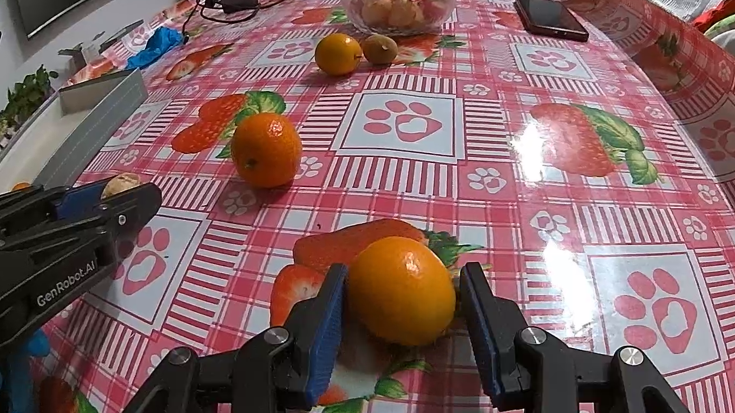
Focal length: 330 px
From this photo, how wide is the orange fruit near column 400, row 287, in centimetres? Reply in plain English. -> Edge to edge, the orange fruit near column 400, row 287 spans 3.8 centimeters.
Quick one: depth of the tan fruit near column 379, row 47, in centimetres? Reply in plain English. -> From the lens, the tan fruit near column 379, row 47 is about 24.7 centimeters away.
